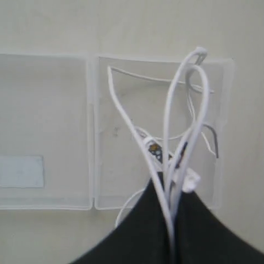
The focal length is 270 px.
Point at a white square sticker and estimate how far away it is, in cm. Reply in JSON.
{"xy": [21, 171], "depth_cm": 19.8}
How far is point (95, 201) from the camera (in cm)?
21.0
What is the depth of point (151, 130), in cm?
20.1
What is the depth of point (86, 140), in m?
0.198
